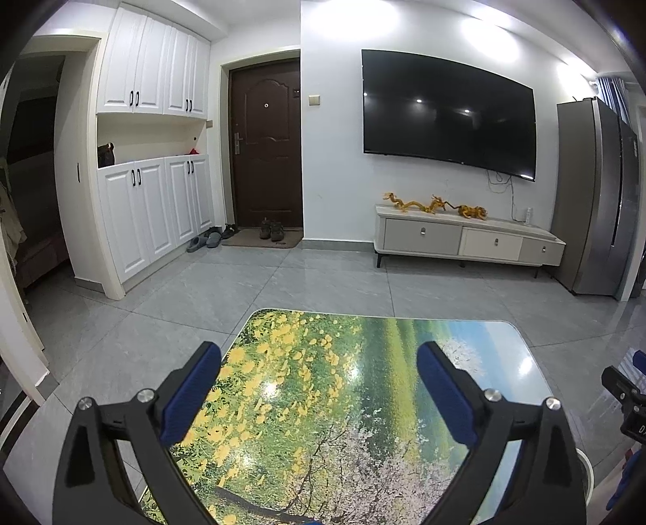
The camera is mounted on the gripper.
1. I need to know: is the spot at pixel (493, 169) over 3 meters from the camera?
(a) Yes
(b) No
(b) No
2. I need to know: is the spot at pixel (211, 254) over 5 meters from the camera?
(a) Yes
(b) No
(b) No
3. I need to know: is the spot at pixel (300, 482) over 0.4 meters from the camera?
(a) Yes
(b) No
(b) No
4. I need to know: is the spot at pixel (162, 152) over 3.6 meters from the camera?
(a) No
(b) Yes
(a) No
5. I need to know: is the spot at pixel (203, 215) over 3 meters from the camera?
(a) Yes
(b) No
(b) No
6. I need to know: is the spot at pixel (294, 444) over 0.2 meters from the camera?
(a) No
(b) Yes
(b) Yes
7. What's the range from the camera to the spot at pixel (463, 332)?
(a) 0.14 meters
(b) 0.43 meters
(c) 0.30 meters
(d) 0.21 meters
(b) 0.43 meters
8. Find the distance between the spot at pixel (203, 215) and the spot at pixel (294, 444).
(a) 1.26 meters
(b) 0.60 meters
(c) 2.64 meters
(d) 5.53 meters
(c) 2.64 meters
